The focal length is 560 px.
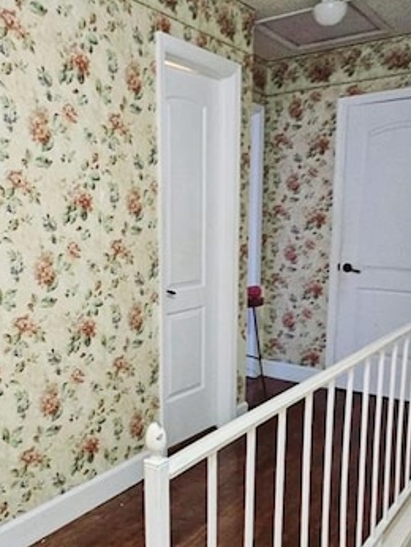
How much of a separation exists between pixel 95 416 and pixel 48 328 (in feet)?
1.56

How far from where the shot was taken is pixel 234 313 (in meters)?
3.14

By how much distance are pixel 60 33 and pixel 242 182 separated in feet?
4.54

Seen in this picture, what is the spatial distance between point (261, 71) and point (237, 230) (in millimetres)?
1604

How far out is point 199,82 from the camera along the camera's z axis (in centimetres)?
291

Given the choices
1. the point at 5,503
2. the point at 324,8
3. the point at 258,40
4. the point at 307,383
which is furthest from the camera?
the point at 258,40

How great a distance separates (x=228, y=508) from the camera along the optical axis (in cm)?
232

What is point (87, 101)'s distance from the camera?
2174 mm

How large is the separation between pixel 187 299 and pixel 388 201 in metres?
1.66

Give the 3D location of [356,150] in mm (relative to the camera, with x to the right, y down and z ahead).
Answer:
(979, -792, 3898)

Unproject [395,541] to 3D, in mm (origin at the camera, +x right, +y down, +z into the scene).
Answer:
(732, 1053, 2191)

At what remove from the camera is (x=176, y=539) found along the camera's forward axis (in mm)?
2113

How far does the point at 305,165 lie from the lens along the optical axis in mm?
4109

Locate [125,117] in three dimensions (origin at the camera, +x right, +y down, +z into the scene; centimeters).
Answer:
(-34, -64, 237)

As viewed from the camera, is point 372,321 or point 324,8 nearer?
point 324,8

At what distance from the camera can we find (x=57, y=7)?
2.03 m

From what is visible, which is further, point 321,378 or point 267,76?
point 267,76

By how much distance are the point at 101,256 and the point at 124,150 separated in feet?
1.51

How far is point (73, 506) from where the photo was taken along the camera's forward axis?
2.16 m

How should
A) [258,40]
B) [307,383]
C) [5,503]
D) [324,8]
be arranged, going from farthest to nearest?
[258,40]
[324,8]
[5,503]
[307,383]

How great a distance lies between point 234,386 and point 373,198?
160 cm

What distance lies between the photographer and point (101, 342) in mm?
2288
